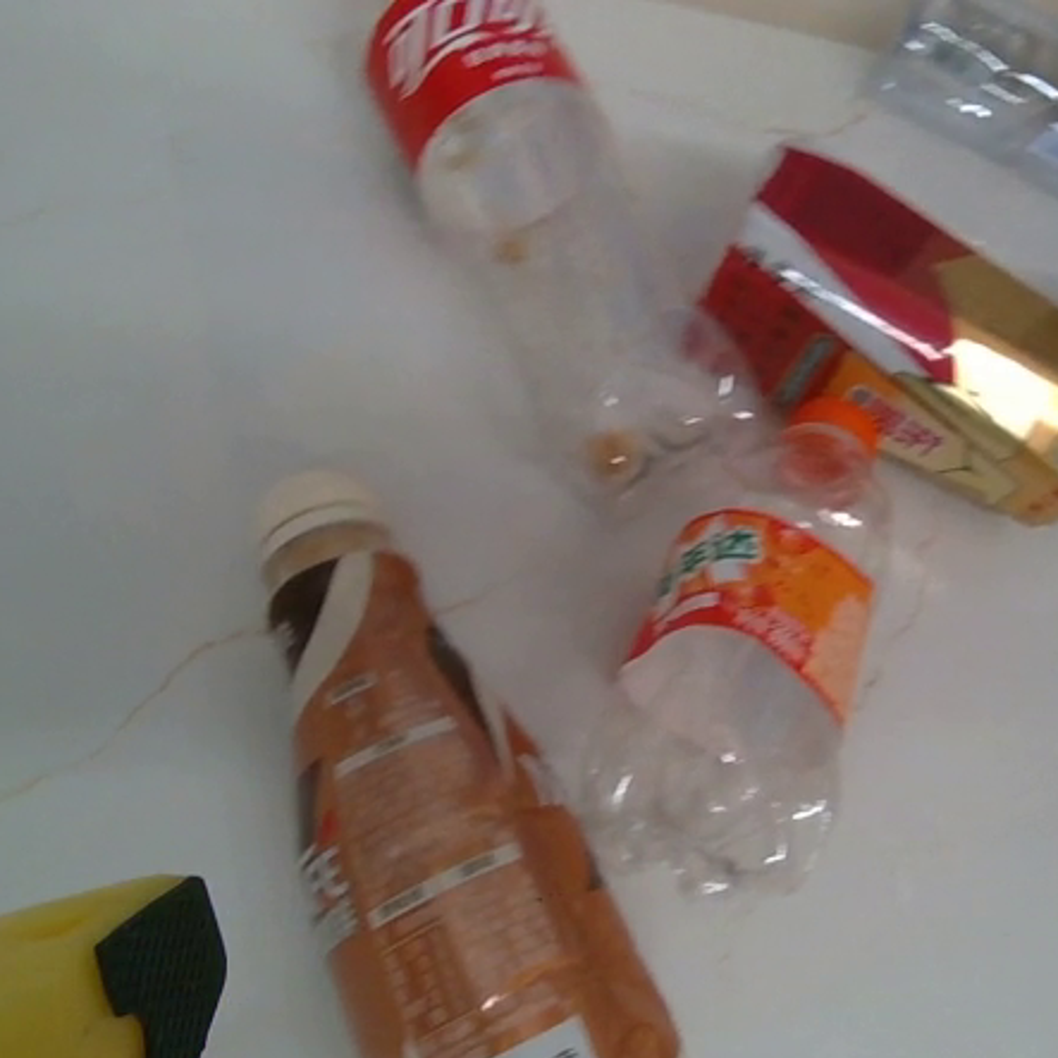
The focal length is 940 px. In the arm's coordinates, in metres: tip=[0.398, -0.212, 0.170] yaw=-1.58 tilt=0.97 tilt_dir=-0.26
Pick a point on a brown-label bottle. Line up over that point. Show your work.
Brown-label bottle: at (462, 908)
Spot straight below the gripper: (519, 983)
Gap right in the image: about -0.010 m
Gap up in the image: about 0.013 m
Image right, in the arm's axes = (cos(yaw), sin(yaw)) = (cos(-1.58), sin(-1.58)) = (-0.009, -1.000)
Image up, in the arm's axes = (-sin(yaw), cos(yaw)) = (1.000, -0.009)
Move = gap right * image right + gap up * image up = -0.010 * (-0.009, -1.000) + 0.013 * (1.000, -0.009) = (0.013, 0.010) m
Target = tip + move = (0.398, -0.212) + (0.013, 0.010) = (0.411, -0.202) m
Distance to move = sqrt(0.013^2 + 0.010^2) = 0.016 m
Lined up to begin with (within 0.02 m)? 0.016 < 0.02, so yes
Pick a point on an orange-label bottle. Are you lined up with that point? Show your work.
Orange-label bottle: at (739, 646)
Spot straight below the gripper: (519, 983)
Gap right in the image: about 0.048 m
Gap up in the image: about 0.073 m
Image right, in the arm's axes = (cos(yaw), sin(yaw)) = (cos(-1.58), sin(-1.58)) = (-0.009, -1.000)
Image up, in the arm's axes = (-sin(yaw), cos(yaw)) = (1.000, -0.009)
Move = gap right * image right + gap up * image up = 0.048 * (-0.009, -1.000) + 0.073 * (1.000, -0.009) = (0.073, -0.049) m
Target = tip + move = (0.398, -0.212) + (0.073, -0.049) = (0.471, -0.261) m
Distance to move = sqrt(0.073^2 + (-0.049)^2) = 0.088 m
Lined up (within 0.02 m)? 0.088 >= 0.02, so no
